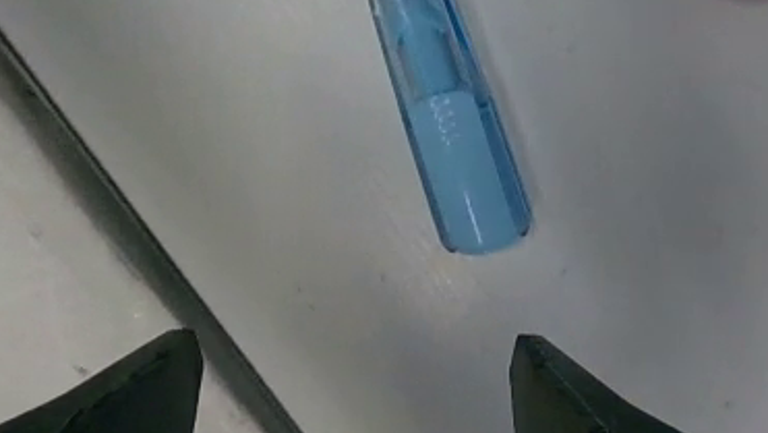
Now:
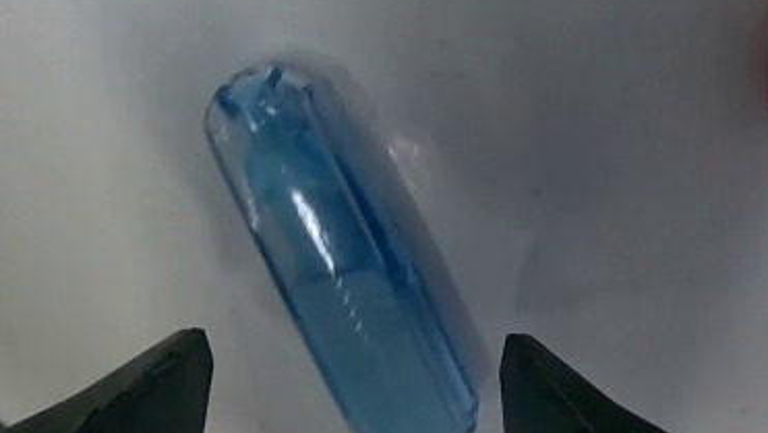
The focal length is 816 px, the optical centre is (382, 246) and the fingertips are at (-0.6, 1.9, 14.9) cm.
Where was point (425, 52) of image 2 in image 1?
out of view
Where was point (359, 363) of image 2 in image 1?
[446, 168]
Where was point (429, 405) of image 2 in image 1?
[494, 207]
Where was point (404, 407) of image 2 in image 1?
[476, 208]
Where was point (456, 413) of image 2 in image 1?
[515, 216]
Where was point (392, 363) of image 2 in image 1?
[471, 169]
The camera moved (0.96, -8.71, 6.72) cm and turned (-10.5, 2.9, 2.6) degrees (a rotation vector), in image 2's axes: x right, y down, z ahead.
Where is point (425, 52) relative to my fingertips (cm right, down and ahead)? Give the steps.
In image 1: out of view, so can't triangulate
Depth by eye ≈ 12.9 cm
Right of the camera = (x - centre x) * depth / focal length = (425 - 382) * 12.9 / 816 = 0.7 cm
Down from the camera = (y - centre y) * depth / focal length = (52 - 246) * 12.9 / 816 = -3.1 cm
From the fingertips = (right, down, depth) - fingertips = (0.7, -3.1, 12.9) - (-0.6, 1.9, 14.9) = (1.3, -5.0, -2.0) cm
Would the fingertips close on that exact spot? no
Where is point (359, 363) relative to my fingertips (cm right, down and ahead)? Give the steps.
In image 1: (446, 168)
Lens distortion: small
Corrected for the turn = (446, 168) rotated by (10.5, -2.9, -2.6) degrees = (399, 11)
Shift in y = 11 - 363 = -352 px
Pixels from centre = 11 - 246 = -235 px
Depth = (focal length * move down - pixels from centre * move ahead) / shift = (816 * (-8.71) - (-235) * 6.72) / (-352) = (-7107.36 - (-1579.2)) / (-352) = -5528.16 / (-352) = 15.7 cm
Right of the camera = (x - centre x) * depth / focal length = (359 - 382) * 15.7 / 816 = -0.4 cm
Down from the camera = (y - centre y) * depth / focal length = (363 - 246) * 15.7 / 816 = 2.3 cm
From the fingertips = (right, down, depth) - fingertips = (-0.4, 2.3, 15.7) - (-0.6, 1.9, 14.9) = (0.2, 0.4, 0.8) cm
Would the fingertips close on that exact spot? yes
